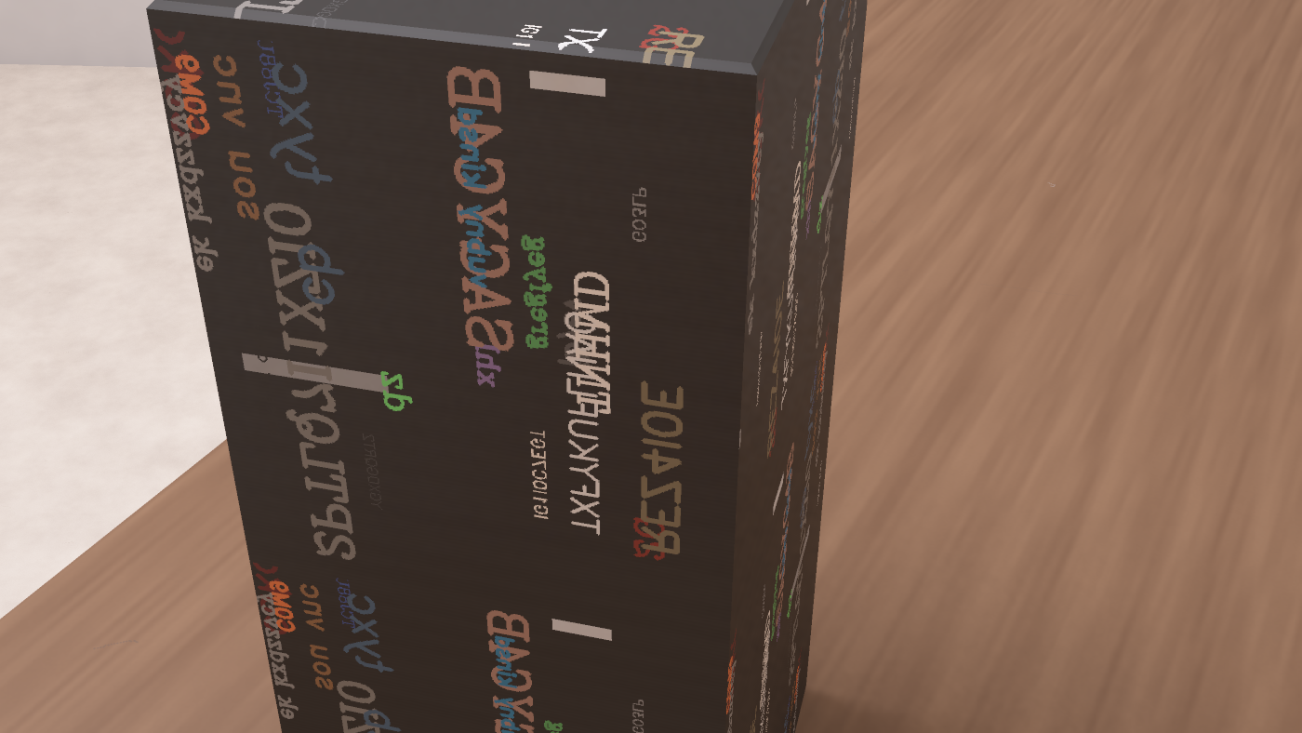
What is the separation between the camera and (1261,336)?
436 mm

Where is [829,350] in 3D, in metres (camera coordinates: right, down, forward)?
(0.030, -0.003, 0.261)

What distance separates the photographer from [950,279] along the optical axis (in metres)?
0.461

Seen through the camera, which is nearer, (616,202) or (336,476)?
(616,202)

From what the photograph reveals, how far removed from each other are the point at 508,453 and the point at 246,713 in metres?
0.162

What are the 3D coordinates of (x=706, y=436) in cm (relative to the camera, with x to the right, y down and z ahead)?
(0.6, 0.8, 17.3)

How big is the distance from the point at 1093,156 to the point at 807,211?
35.8 centimetres

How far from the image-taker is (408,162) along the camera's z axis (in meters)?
0.162

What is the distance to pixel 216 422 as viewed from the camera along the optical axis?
1.571 meters

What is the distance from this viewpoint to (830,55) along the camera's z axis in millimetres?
201

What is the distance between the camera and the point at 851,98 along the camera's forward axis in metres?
0.236

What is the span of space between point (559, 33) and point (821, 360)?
10.9cm

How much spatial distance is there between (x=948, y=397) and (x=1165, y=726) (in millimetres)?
119

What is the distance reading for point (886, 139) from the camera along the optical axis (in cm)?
54.0

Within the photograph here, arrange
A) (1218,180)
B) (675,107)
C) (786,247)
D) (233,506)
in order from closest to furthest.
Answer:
(675,107)
(786,247)
(233,506)
(1218,180)

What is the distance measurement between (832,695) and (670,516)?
6.05 inches

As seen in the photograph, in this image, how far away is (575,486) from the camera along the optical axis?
182 mm

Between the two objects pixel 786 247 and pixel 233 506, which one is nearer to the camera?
pixel 786 247

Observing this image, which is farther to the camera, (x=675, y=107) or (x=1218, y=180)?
(x=1218, y=180)

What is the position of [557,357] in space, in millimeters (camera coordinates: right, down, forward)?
(-11, -1, 172)

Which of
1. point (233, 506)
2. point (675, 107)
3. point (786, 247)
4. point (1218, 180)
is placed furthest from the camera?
point (1218, 180)

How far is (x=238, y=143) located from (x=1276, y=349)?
34.5 cm

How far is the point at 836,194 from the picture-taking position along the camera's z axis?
0.771 feet
